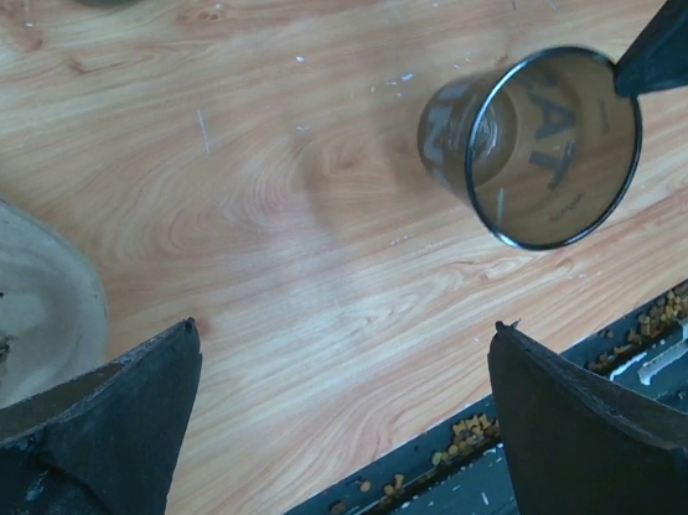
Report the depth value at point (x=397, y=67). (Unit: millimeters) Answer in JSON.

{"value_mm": 333}

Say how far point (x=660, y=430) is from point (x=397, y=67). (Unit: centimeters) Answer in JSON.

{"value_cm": 29.3}

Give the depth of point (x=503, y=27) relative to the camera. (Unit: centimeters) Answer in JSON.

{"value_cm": 36.7}

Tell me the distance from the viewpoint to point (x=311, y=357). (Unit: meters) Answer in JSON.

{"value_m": 0.305}

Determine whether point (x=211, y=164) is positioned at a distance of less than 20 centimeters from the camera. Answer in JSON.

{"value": false}

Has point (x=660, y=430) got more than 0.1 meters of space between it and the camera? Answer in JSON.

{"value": false}

